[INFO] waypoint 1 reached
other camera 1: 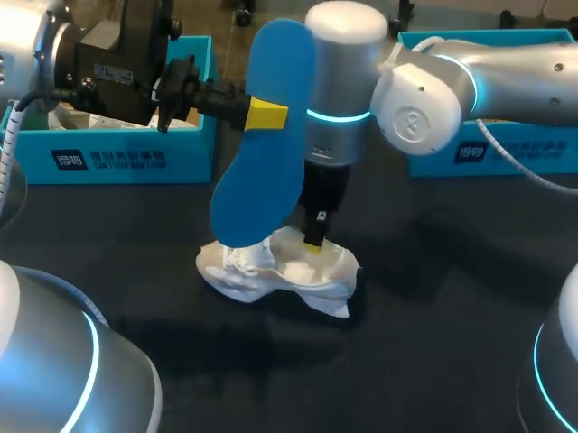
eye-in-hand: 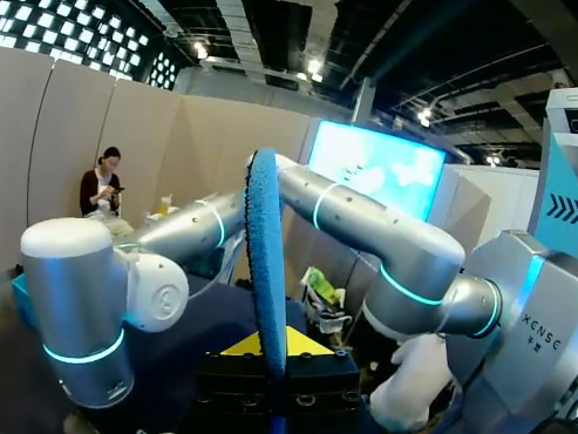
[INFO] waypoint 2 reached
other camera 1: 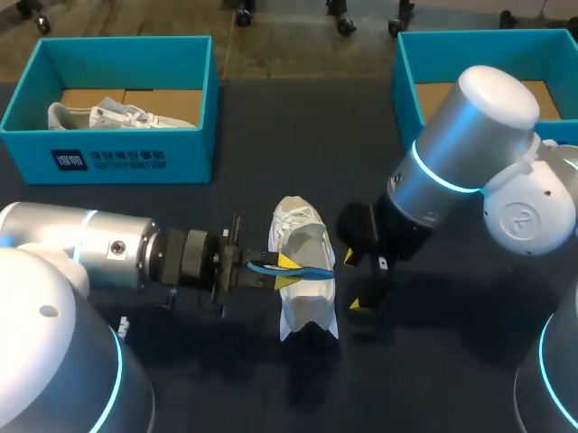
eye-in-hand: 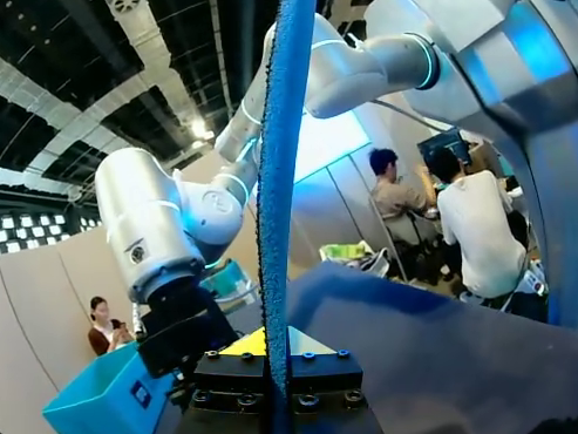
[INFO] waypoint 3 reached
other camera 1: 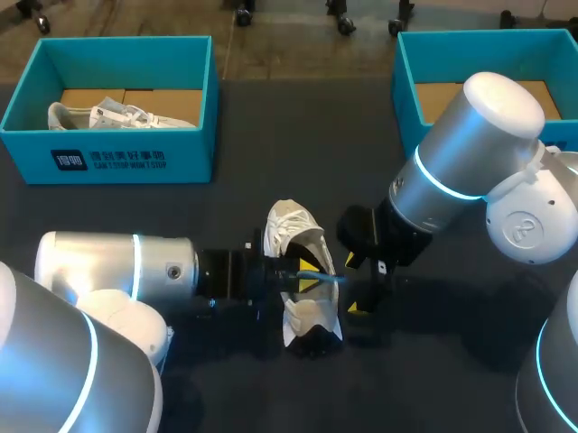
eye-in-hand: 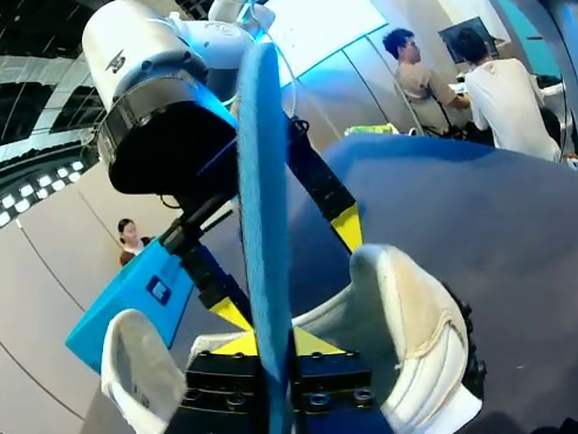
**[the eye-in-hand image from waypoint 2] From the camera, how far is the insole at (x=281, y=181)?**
0.07 m

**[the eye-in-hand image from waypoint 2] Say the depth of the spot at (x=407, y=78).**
0.37 m

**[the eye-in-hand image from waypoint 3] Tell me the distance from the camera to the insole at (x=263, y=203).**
0.07 m

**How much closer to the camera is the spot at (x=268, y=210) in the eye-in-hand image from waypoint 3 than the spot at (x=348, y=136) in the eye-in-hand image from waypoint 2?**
1.67 m

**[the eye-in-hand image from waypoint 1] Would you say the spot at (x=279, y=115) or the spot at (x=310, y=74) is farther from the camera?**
the spot at (x=310, y=74)

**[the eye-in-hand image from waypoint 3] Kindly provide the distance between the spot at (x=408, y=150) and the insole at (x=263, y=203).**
0.49 m

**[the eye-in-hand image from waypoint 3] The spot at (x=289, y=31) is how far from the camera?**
1.46 m

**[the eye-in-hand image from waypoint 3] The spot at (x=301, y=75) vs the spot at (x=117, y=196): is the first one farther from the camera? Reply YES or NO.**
NO

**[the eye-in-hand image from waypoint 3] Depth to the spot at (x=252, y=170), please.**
0.07 m

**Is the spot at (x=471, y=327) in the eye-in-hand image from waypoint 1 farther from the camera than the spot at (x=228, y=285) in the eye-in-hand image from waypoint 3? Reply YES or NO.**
YES

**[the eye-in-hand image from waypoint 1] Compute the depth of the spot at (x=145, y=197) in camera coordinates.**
2.45 m

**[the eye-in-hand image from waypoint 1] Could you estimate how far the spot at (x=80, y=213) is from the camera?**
1.78 m

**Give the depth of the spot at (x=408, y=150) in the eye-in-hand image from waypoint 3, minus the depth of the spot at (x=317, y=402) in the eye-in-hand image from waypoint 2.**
0.41 m

